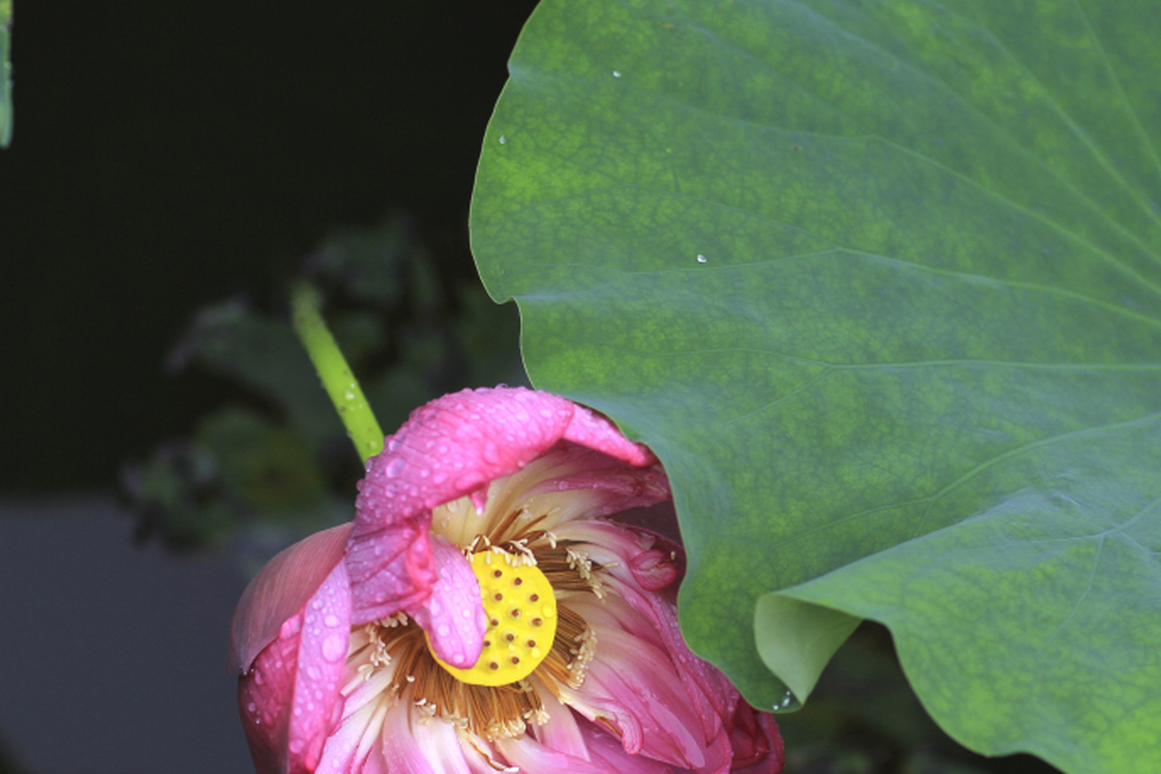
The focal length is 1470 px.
Quick check: width of the green flower stem?
0.8 cm
Quick check: width of the yellow seed pod?
2.8 cm
How far into the scene is the green flower stem, counting from the camera?
A. 37.1 cm
B. 57.0 cm
C. 24.1 cm
D. 15.7 cm
A
camera to the yellow seed pod distance pls
A. 32.4 cm
B. 49.5 cm
A
